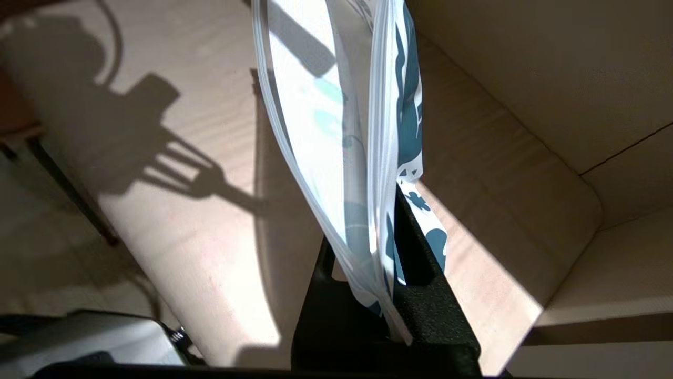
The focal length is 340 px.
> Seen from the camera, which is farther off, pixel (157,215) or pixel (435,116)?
pixel (435,116)
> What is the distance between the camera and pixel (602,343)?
21.7 centimetres
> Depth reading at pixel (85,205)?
77.5 centimetres
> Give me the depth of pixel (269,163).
27.4 centimetres
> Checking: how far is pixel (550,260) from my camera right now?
29.0 centimetres
